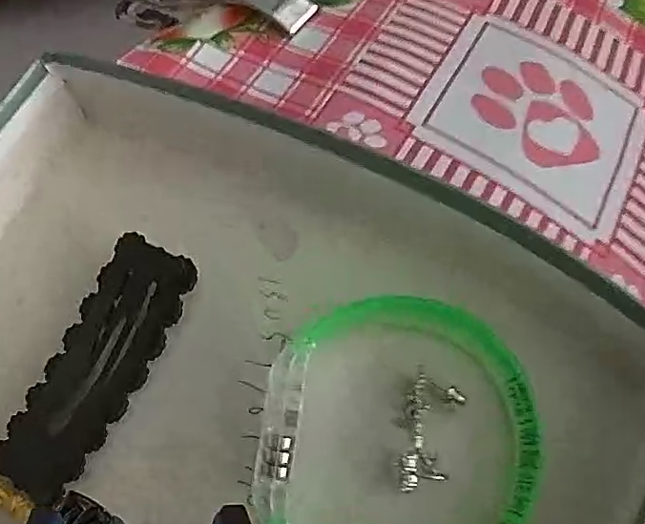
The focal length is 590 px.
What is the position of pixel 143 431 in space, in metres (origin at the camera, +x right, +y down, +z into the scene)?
(-0.048, 0.046, 0.149)

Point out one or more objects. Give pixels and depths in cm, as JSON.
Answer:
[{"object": "strawberry tablecloth", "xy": [532, 14], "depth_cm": 21.1}]

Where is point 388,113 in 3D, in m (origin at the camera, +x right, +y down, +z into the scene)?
(0.024, -0.050, 0.194)

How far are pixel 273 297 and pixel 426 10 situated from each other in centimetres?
13.2

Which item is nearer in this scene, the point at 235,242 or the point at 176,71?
the point at 235,242

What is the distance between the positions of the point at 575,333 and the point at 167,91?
129mm

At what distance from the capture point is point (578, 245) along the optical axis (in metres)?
0.173

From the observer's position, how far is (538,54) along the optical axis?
20.3 cm

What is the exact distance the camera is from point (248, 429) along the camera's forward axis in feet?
0.488

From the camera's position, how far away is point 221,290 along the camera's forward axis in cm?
16.5

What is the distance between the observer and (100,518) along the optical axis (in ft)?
0.358

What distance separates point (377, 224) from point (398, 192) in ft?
0.048

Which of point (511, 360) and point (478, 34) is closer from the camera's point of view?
point (511, 360)

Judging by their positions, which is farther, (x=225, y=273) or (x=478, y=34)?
(x=478, y=34)

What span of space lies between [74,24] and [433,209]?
1016 millimetres

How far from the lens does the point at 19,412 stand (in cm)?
14.7

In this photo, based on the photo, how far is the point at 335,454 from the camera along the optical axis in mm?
144

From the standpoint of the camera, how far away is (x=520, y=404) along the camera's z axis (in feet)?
0.482
